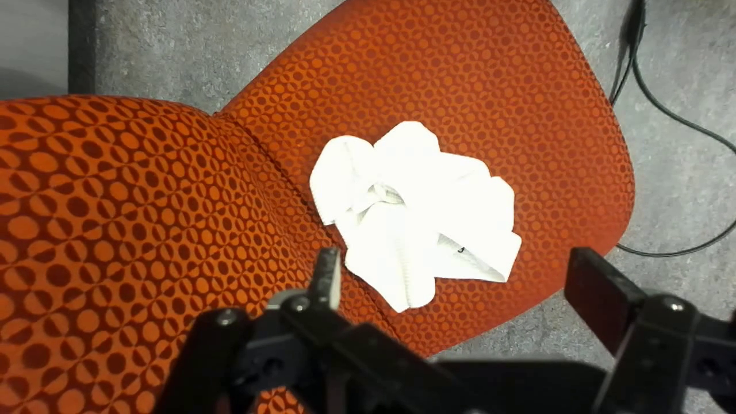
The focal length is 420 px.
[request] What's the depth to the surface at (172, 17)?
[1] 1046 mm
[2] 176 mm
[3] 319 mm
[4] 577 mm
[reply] 1
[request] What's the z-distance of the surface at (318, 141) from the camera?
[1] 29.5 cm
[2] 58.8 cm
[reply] 2
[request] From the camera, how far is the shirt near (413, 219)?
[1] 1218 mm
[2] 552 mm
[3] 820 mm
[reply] 2
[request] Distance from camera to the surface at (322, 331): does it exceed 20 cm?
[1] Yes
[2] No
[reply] 2
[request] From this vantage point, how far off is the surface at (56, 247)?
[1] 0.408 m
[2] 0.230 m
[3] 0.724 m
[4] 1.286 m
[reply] 2
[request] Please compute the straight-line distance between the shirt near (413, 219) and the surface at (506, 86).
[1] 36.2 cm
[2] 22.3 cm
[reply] 2
